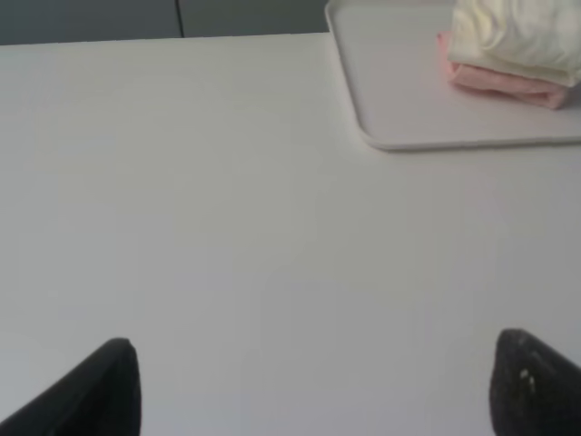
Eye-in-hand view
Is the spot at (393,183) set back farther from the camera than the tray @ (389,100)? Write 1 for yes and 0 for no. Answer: 0
